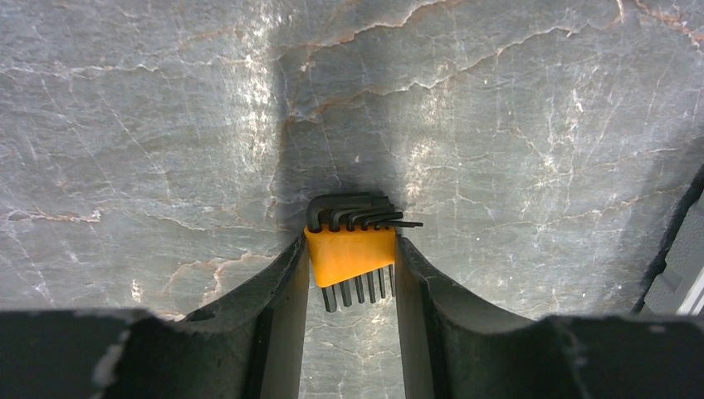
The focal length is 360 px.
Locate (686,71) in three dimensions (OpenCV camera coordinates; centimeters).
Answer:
(11.3, -4.5, 12.3)

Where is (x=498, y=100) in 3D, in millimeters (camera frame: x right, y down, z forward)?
(49, -35, 124)

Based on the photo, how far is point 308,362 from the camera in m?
0.193

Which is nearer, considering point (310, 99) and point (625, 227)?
point (310, 99)

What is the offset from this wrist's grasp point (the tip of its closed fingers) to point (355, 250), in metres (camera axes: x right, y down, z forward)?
(0.001, 0.001, -0.006)

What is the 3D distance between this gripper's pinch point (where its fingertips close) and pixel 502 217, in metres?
0.064

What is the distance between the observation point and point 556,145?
13.4 centimetres

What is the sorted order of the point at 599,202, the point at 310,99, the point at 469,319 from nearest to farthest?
the point at 469,319 < the point at 310,99 < the point at 599,202

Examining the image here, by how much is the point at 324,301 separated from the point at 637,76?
0.497ft

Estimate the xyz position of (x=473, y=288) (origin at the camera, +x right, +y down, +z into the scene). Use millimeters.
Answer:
(55, 41, 170)

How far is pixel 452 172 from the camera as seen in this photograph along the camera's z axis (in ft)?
0.453

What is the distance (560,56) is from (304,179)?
0.320 ft

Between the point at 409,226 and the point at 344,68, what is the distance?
65 millimetres

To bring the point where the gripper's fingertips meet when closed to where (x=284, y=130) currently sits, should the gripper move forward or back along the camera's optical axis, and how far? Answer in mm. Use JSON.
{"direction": "back", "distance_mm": 23}

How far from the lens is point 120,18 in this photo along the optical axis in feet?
0.346

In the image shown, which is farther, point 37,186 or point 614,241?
point 614,241

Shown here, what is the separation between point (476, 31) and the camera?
0.113m

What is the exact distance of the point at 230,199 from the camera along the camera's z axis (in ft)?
0.455

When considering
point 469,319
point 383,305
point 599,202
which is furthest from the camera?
point 383,305

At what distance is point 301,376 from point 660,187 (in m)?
0.194

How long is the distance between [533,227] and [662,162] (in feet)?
0.176

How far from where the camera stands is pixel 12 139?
12.2cm

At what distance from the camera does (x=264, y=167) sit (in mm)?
133

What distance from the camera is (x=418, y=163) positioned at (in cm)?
13.5

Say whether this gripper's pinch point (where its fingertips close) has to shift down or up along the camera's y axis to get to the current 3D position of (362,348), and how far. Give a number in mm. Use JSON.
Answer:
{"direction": "down", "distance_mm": 59}

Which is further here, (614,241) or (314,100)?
(614,241)

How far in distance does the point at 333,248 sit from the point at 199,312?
7.1 cm
